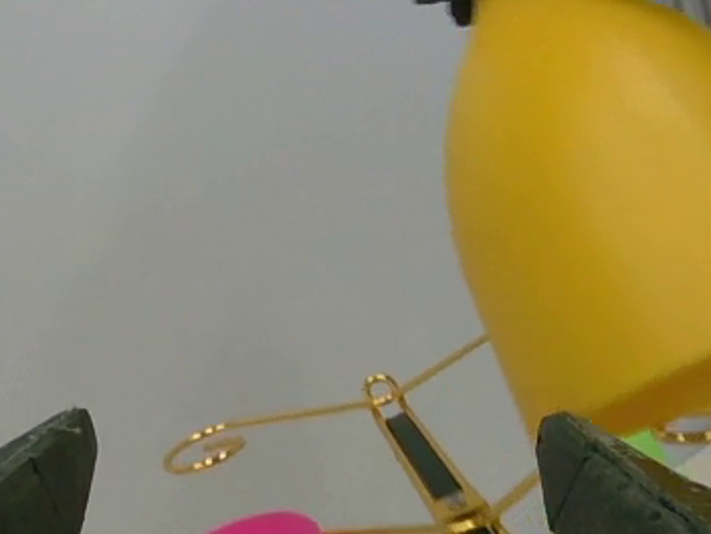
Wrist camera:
[request] Which is closer: the spot at pixel (132, 219), the spot at pixel (643, 510)?
[reply] spot at pixel (643, 510)
[request] Of the spot at pixel (322, 284) and the spot at pixel (536, 9), which has the smaller depth?
[reply] spot at pixel (536, 9)
[request] I need to know which is nearer the camera, the spot at pixel (538, 344) or the spot at pixel (57, 259).
[reply] spot at pixel (538, 344)
[request] Depth reading at the spot at pixel (27, 350)? Measure in inches.
[reply] 20.7
[request] Give the 3D distance separating the spot at pixel (538, 344) and the spot at pixel (643, 510). Measure in inches.
[reply] 2.4
[request] Straight-line distance, the spot at pixel (322, 284) to the spot at pixel (27, 350)? Measure in inches.
[reply] 8.8
